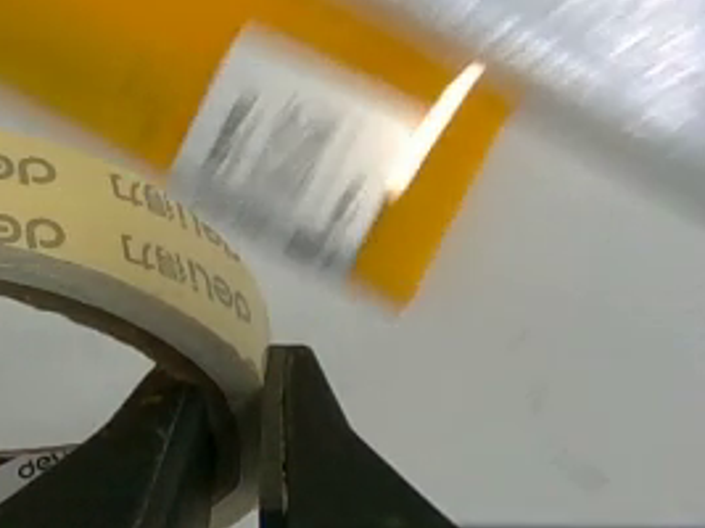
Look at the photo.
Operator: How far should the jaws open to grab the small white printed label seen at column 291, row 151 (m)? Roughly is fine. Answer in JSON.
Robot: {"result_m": 0.07}
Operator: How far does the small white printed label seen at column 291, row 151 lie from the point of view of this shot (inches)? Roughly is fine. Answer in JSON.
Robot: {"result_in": 14}
